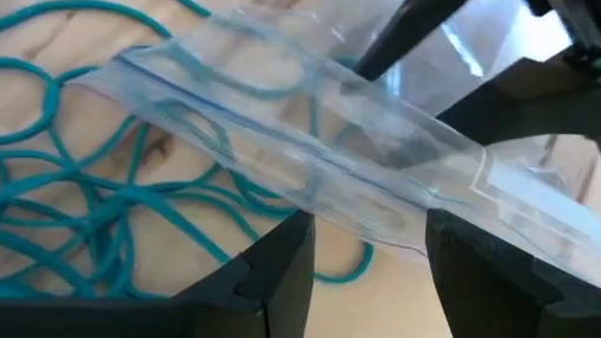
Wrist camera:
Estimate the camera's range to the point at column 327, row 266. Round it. About 0.14 m
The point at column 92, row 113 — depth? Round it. About 0.12 m
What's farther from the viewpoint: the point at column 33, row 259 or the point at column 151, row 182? The point at column 151, row 182
